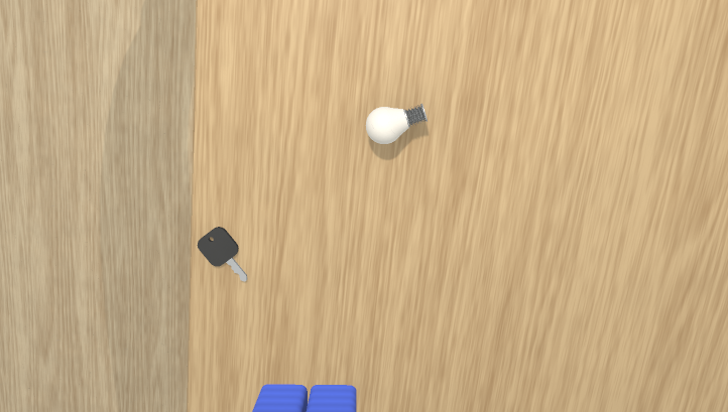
<question>In the actual world, the bulb at x=392, y=122 is how far from the key at x=221, y=250 (inches)?</question>
<answer>6.8 inches</answer>
<question>Is the separation between the bulb at x=392, y=122 and the camera under 30 inches? Yes or no?</question>
<answer>yes</answer>
<question>Does the key at x=221, y=250 lie beyond 21 inches of the camera? Yes or no?</question>
<answer>no</answer>
<question>What's the depth of the spot at pixel x=133, y=249 in this frame (inches)?</question>
<answer>51.4 inches</answer>
<question>How far off is the spot at pixel x=694, y=275 from whoever took this picture (inches)?</question>
<answer>15.4 inches</answer>
<question>Which is further off, the spot at pixel x=535, y=224 or the spot at pixel x=23, y=285?</question>
<answer>the spot at pixel x=23, y=285</answer>
<question>Which is nearer to the camera, would you say: the spot at pixel x=209, y=267 or the spot at pixel x=0, y=153?</question>
<answer>the spot at pixel x=209, y=267</answer>
<question>What's the camera's distance to the spot at pixel x=647, y=340 (inches)?</question>
<answer>16.0 inches</answer>
